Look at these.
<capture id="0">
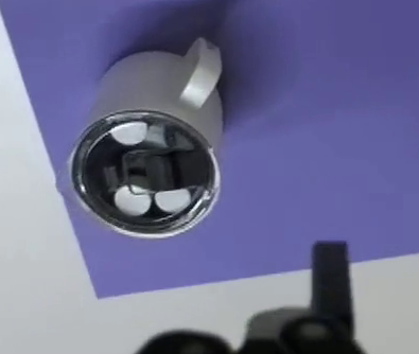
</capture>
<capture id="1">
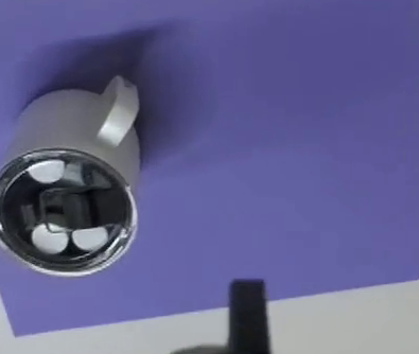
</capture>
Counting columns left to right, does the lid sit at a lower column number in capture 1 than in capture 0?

yes

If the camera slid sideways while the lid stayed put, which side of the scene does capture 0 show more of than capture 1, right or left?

left

